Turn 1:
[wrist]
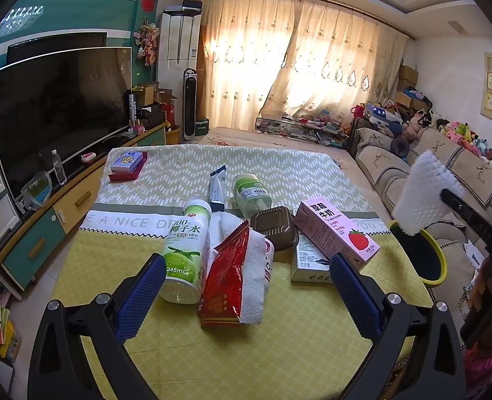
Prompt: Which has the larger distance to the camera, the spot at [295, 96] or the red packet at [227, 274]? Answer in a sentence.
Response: Of the two, the spot at [295, 96] and the red packet at [227, 274], the farther is the spot at [295, 96].

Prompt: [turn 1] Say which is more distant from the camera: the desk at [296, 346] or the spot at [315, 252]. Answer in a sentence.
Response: Of the pair the desk at [296, 346] and the spot at [315, 252], the one farther out is the spot at [315, 252].

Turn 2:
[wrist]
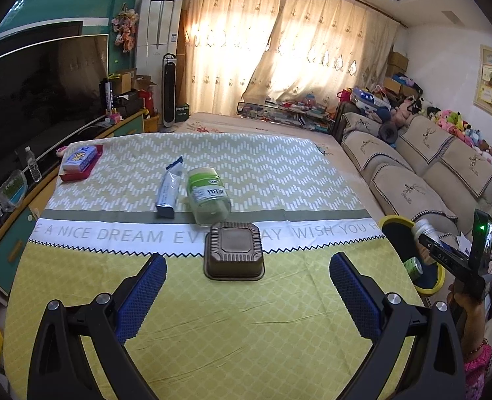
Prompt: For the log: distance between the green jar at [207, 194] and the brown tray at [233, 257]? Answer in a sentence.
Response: The actual distance between the green jar at [207, 194] and the brown tray at [233, 257] is close to 8 cm.

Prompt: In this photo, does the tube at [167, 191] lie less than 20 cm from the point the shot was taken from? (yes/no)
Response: no

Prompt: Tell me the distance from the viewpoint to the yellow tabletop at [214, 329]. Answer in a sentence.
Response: Relative to the camera, the yellow tabletop at [214, 329] sits at a depth of 16 cm.

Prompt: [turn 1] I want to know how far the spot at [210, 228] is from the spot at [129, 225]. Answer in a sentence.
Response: The straight-line distance between the spot at [210, 228] and the spot at [129, 225] is 13 cm.

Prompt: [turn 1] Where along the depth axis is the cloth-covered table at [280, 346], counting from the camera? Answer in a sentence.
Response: In camera coordinates, the cloth-covered table at [280, 346] has a depth of 17 cm.

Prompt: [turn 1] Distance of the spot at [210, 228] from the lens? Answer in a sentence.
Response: The depth of the spot at [210, 228] is 30 cm.

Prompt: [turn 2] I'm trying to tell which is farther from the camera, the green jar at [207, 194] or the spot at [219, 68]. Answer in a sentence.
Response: Between the green jar at [207, 194] and the spot at [219, 68], the more distant from the lens is the spot at [219, 68].

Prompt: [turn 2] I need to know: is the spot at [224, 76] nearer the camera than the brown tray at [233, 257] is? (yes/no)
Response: no

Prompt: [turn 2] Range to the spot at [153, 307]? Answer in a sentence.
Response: The camera depth at the spot at [153, 307] is 16 cm.

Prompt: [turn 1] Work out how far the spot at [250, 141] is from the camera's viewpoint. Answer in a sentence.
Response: Measured from the camera, the spot at [250, 141] is 221 cm away.

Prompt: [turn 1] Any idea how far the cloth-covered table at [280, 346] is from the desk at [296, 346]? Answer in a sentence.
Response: The segment joining the cloth-covered table at [280, 346] and the desk at [296, 346] has a length of 2 cm.

